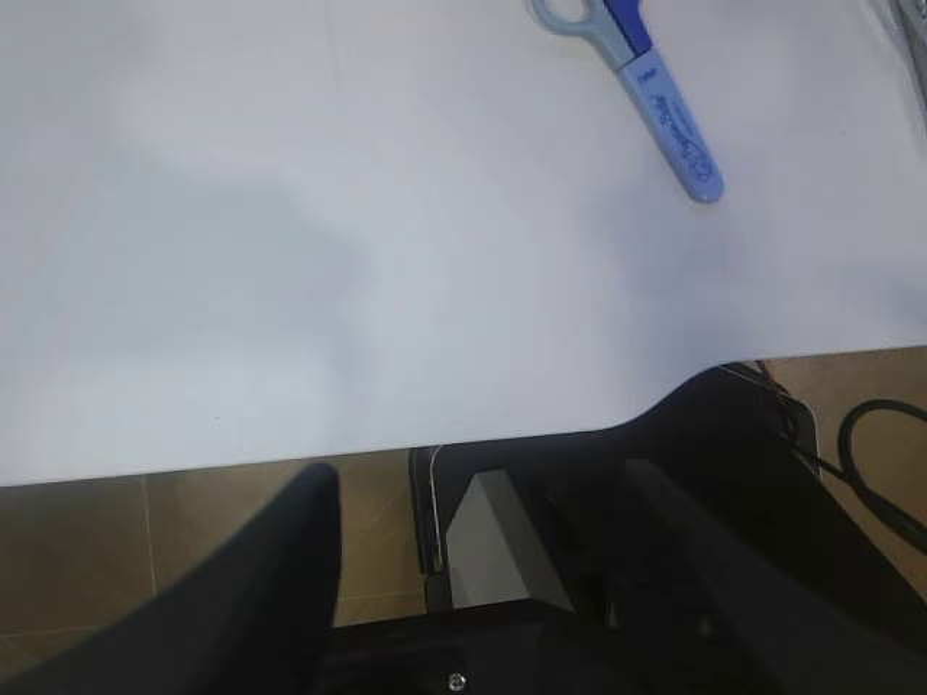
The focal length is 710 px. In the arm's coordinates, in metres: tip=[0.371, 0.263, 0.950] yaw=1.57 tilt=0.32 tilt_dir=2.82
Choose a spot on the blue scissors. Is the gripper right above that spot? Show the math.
Blue scissors: at (643, 87)
Spot straight below the gripper: (426, 371)
Gap right in the picture ≈ 0.090 m
Gap up in the picture ≈ 0.119 m
Picture right, in the arm's axes = (cos(yaw), sin(yaw)) = (cos(1.57), sin(1.57)) = (0.001, 1.000)
Picture up, in the arm's axes = (-sin(yaw), cos(yaw)) = (-1.000, 0.001)
Move = gap right × picture right + gap up × picture up = 0.090 × (0.001, 1.000) + 0.119 × (-1.000, 0.001) = (-0.119, 0.090) m
Goal = tip + move = (0.371, 0.263) + (-0.119, 0.090) = (0.252, 0.353) m
Length of the move = √((-0.119)² + 0.090²) = 0.149 m
Lined up (within 0.02 m)? 0.149 ≥ 0.02, so no
